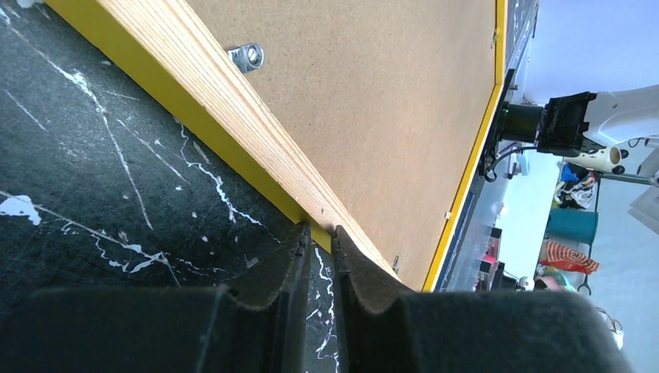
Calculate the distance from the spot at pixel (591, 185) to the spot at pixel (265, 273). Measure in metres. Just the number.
3.095
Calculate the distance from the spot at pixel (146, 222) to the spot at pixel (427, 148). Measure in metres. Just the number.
0.229
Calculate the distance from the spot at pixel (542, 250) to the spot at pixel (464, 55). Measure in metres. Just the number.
2.536
